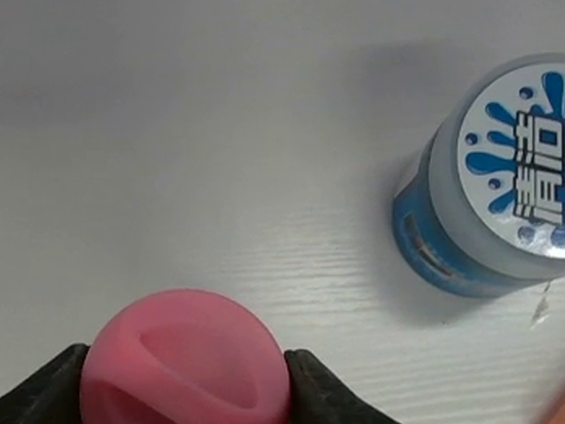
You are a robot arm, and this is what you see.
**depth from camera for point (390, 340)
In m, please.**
Looks like 0.241 m.

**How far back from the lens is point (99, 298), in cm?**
23.8 cm.

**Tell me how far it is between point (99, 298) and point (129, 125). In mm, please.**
roughly 70 mm

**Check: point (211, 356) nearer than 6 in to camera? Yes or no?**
yes

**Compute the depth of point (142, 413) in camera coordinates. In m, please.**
Approximately 0.110 m.

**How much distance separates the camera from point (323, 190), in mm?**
254 mm from the camera.

